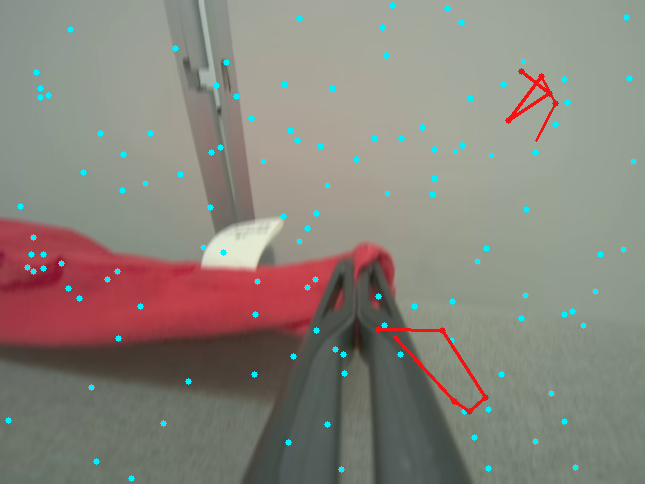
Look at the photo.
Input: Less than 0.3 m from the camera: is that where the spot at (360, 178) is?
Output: no
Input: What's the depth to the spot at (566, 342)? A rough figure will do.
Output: The camera is 0.22 m from the spot at (566, 342).
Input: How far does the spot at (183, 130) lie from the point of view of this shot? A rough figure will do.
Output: The spot at (183, 130) sits about 0.50 m away.
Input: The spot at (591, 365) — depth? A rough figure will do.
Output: About 0.20 m.
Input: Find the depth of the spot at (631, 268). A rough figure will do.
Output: Estimated at 0.46 m.
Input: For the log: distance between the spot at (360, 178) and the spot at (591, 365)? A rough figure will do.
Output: Roughly 0.35 m in a straight line.
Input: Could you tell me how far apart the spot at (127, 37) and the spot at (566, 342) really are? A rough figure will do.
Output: 0.59 m
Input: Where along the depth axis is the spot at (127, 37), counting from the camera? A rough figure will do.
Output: Looks like 0.45 m.
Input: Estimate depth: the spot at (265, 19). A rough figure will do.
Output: About 0.40 m.
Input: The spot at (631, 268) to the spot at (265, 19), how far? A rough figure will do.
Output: Approximately 0.62 m.
